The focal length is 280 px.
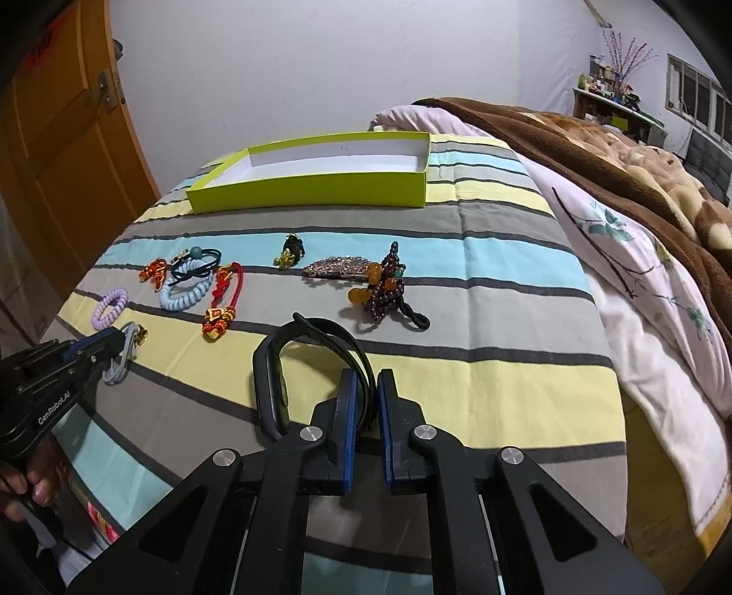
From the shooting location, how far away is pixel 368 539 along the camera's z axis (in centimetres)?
8.5

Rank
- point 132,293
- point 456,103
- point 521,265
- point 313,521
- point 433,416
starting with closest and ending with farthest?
point 313,521 → point 433,416 → point 521,265 → point 132,293 → point 456,103

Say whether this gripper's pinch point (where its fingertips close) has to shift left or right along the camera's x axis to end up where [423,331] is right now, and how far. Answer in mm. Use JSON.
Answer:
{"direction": "right", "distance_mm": 32}

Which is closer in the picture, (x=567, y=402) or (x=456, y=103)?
(x=567, y=402)

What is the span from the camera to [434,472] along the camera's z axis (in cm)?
6.1

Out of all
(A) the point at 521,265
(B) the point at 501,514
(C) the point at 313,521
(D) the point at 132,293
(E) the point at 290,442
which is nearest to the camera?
(B) the point at 501,514

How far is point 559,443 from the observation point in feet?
0.316

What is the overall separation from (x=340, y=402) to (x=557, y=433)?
0.339 ft

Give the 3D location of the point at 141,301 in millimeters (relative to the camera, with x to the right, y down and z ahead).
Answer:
(-205, -6, 200)

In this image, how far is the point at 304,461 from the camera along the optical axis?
0.065 meters

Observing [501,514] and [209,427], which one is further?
[209,427]

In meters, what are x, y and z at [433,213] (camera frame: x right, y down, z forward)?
(0.060, -0.079, 0.226)

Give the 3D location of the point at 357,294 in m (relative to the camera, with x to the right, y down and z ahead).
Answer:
(-0.004, -0.007, 0.155)

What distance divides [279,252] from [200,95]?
1.299 m

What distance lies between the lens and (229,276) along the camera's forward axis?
0.199m

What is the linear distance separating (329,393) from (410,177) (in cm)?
18.0

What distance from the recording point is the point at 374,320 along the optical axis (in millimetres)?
159

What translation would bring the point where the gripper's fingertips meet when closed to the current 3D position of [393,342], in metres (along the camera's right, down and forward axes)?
(0.014, -0.018, 0.020)

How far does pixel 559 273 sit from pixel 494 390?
10.9 cm

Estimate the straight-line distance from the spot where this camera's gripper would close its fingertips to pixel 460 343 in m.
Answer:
0.055

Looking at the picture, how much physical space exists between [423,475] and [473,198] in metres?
0.242

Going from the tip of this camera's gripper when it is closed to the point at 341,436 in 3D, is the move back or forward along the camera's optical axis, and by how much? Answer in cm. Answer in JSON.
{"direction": "back", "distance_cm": 5.5}

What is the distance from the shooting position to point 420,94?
45.05 inches

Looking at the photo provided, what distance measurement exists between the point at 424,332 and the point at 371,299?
3.4cm

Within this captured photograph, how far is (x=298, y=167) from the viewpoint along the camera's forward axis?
0.342 m

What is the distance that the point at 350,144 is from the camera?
1.114ft

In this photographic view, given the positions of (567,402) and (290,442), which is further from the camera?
(567,402)
